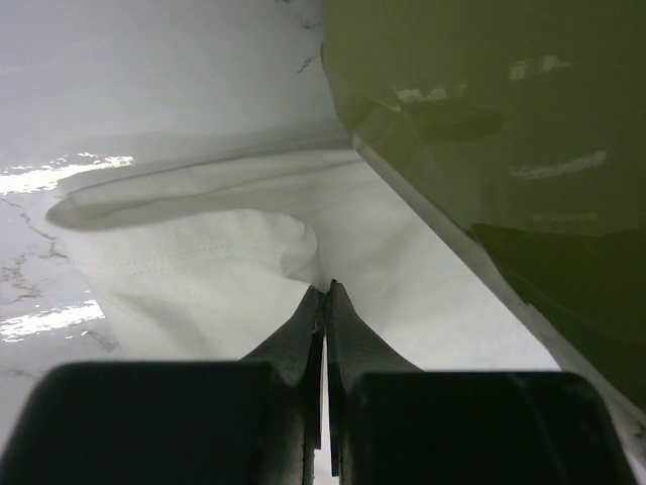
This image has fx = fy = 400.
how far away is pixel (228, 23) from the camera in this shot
It's 0.126 meters away.
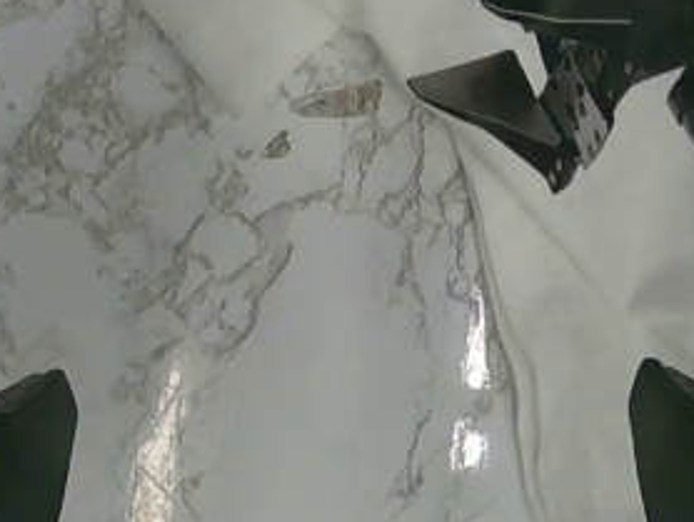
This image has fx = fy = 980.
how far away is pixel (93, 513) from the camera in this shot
It's 0.228 meters away.
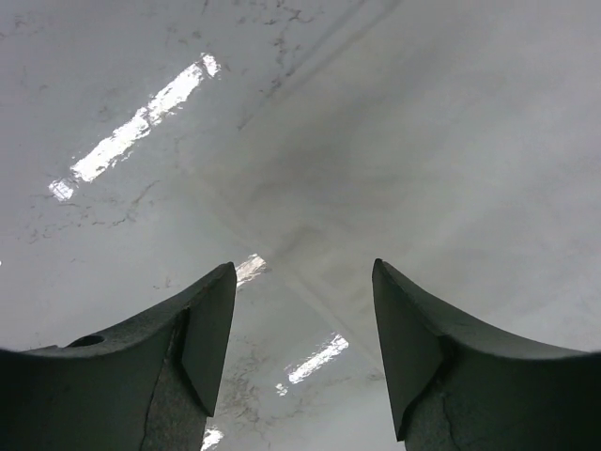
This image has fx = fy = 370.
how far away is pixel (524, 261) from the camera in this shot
It's 0.212 meters away.
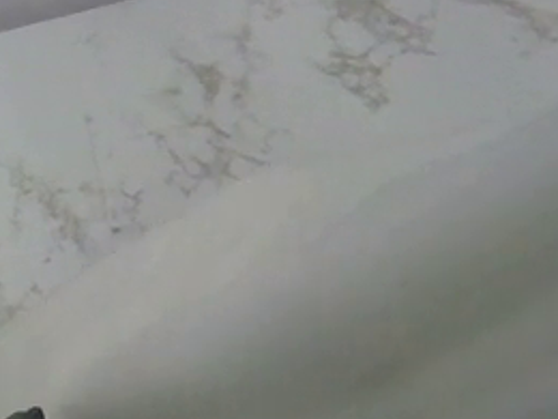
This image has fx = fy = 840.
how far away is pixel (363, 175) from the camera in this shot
It's 0.431 meters away.
